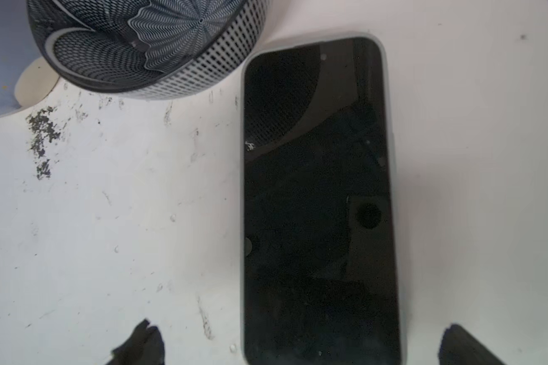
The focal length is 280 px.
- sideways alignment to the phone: Right: 0.8cm.
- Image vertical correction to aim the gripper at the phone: Up.
